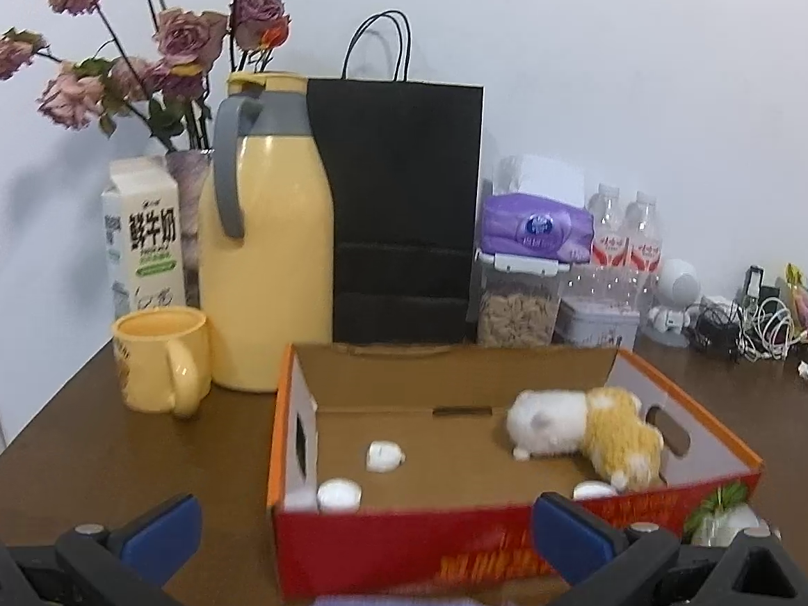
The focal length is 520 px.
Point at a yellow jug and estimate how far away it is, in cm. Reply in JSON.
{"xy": [265, 266], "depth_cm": 46.4}
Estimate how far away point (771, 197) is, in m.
0.68
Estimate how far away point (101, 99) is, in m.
0.46
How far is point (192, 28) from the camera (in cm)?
40.2
